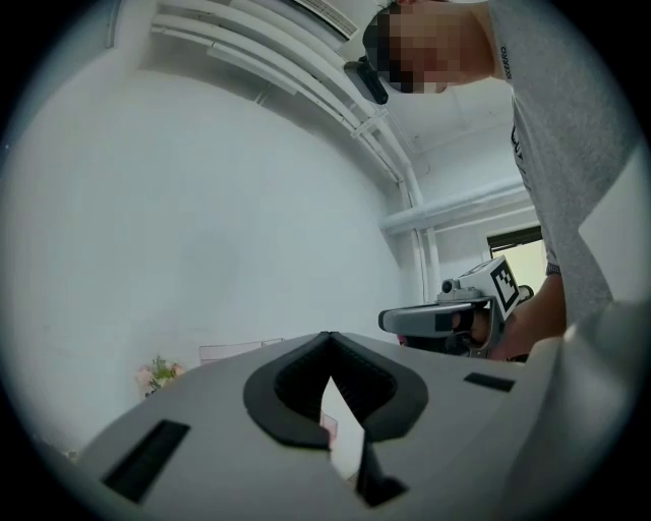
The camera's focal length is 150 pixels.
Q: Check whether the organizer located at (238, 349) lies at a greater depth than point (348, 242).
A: No
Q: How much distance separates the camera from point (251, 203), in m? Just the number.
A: 0.784
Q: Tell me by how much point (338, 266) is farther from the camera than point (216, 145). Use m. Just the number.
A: 0.519
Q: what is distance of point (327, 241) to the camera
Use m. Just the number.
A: 1.136
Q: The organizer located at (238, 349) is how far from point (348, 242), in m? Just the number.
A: 1.100
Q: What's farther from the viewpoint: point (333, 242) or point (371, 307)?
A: point (371, 307)
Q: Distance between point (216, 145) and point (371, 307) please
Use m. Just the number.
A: 1.724
